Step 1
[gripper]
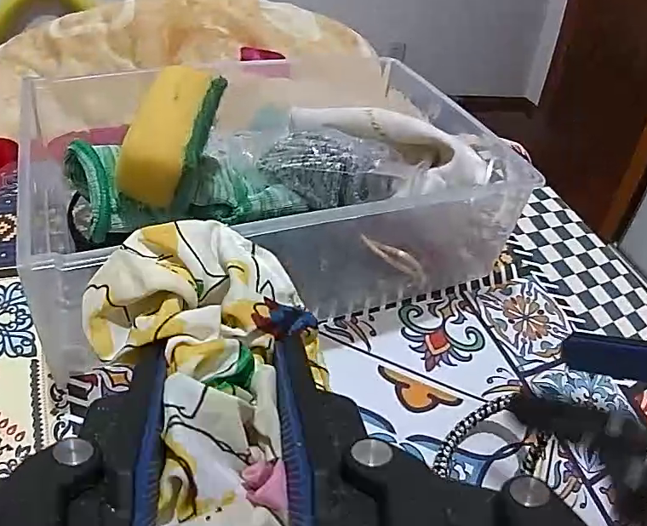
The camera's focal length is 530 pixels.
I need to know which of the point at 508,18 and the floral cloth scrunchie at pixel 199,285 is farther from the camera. The point at 508,18.
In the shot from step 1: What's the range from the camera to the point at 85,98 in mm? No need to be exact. 274 millimeters.
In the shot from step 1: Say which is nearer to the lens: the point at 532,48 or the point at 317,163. The point at 317,163.
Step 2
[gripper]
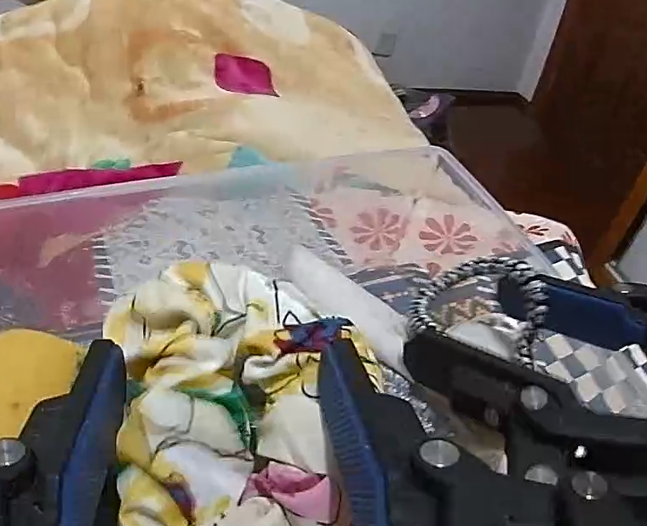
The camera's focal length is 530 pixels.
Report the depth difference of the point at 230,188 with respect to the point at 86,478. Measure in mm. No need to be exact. 121 millimeters.
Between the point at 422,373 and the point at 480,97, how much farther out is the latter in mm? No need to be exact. 2043 millimeters.
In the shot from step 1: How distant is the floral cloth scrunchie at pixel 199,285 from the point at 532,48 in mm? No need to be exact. 2562 millimeters.
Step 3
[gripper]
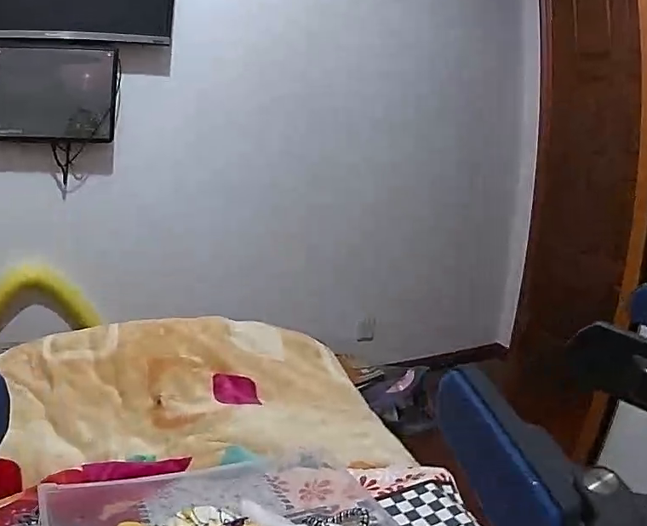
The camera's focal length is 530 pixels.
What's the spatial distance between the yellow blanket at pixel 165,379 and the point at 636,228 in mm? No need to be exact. 1257 millimeters.
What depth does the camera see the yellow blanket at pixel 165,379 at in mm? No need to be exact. 885 millimeters.
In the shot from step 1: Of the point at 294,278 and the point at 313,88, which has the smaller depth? The point at 294,278.
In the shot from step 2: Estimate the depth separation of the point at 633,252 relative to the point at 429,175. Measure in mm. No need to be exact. 1075 millimeters.
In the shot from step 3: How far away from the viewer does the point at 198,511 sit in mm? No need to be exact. 350 millimeters.
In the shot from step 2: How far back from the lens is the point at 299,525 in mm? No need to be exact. 102 millimeters.
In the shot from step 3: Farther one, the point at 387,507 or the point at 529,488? The point at 387,507.
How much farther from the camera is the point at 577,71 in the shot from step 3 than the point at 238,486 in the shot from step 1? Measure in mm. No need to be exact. 1968 millimeters.
